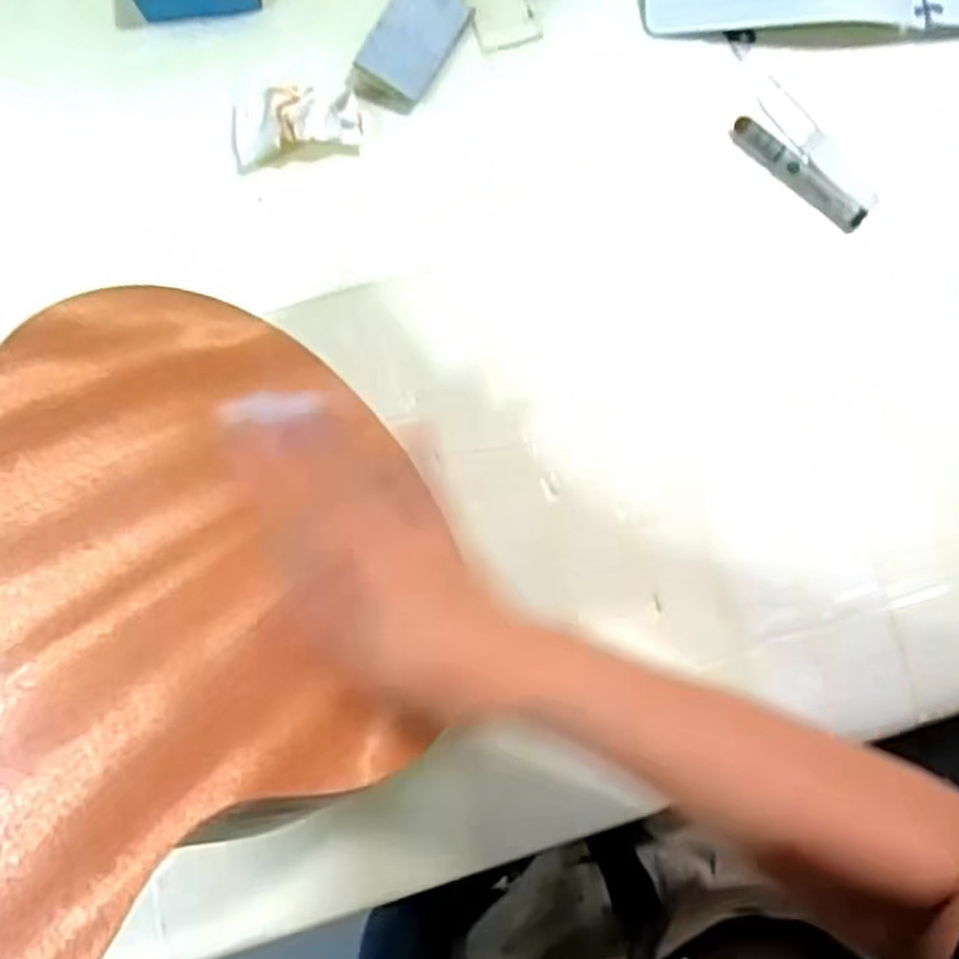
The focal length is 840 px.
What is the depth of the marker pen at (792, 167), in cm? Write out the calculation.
Edges: (734, 120), (862, 222)
Actual size parallel to the image plane: about 9.6 cm
Apparent size = sqrt((862 - 734)^2 + (222 - 120)^2) = 164 px
Depth = focal length * actual size / apparent size = 840 * 9.6 / 164 = 49.2 cm
